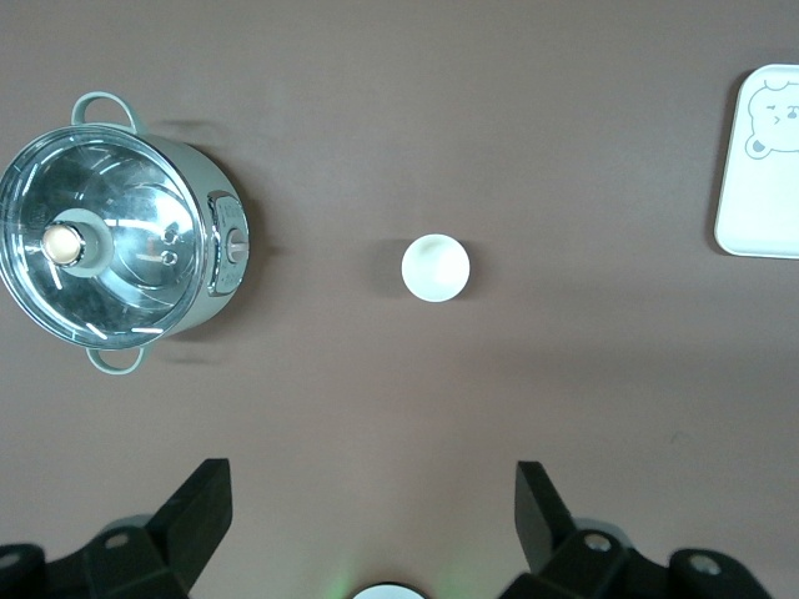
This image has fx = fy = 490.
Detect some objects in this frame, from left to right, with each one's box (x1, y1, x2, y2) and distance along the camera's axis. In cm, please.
white electric cooking pot: [0, 91, 248, 374], 58.4 cm
white round object: [41, 223, 84, 266], 46.8 cm
white round object: [402, 233, 469, 302], 55.1 cm
white plastic cutting board: [715, 65, 799, 258], 58.7 cm

